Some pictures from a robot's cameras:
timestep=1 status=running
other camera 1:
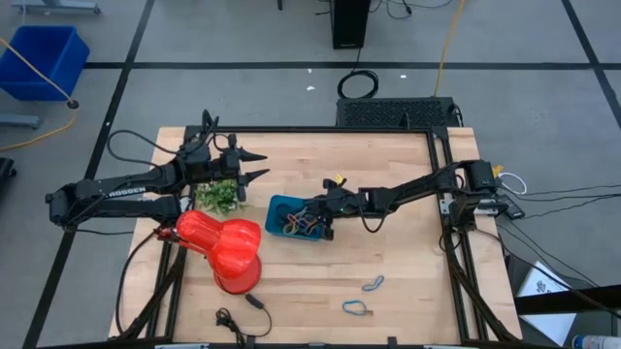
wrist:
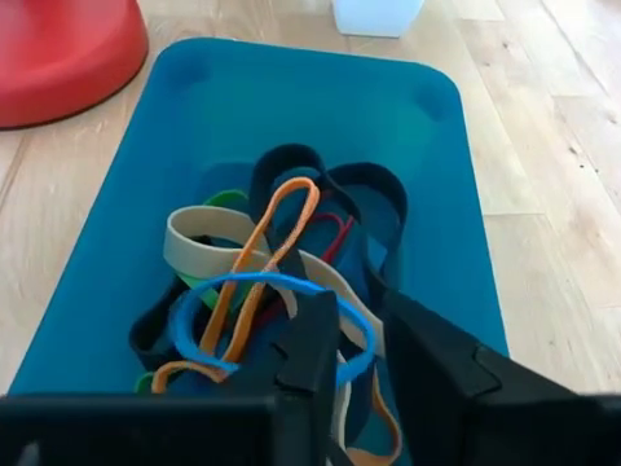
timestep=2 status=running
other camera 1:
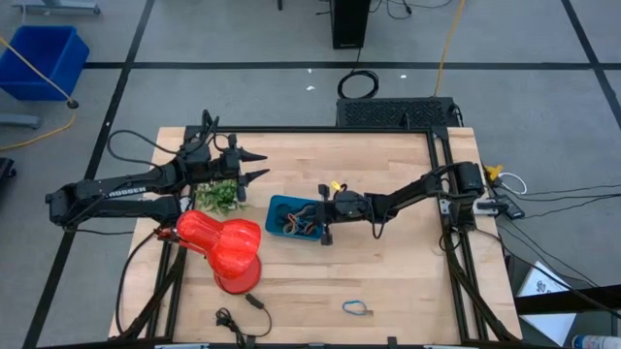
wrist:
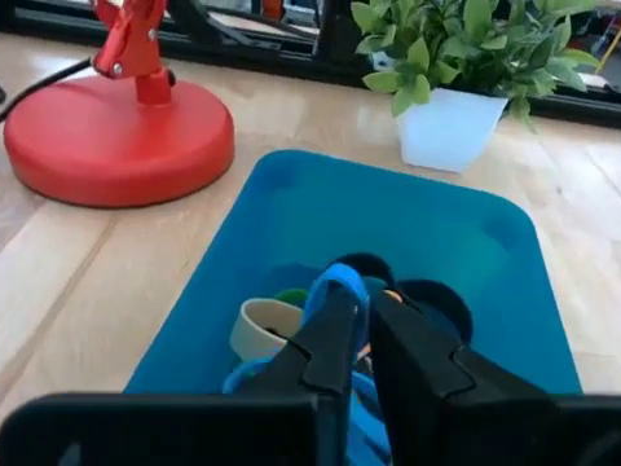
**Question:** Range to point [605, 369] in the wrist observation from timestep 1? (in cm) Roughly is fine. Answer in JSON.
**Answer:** {"value_cm": 18}

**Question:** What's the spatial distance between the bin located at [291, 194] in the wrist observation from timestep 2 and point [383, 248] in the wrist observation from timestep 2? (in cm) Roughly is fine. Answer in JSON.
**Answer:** {"value_cm": 6}

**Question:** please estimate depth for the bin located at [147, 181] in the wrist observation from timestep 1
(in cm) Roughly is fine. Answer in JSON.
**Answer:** {"value_cm": 16}

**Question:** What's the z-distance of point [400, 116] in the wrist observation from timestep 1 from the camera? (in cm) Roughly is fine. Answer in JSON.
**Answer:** {"value_cm": 21}

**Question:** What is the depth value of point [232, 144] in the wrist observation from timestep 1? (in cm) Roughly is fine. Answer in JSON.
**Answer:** {"value_cm": 22}

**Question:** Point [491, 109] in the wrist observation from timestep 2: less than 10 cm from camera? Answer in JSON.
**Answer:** {"value": false}

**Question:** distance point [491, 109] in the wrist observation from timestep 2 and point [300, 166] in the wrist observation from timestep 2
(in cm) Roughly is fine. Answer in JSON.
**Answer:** {"value_cm": 16}

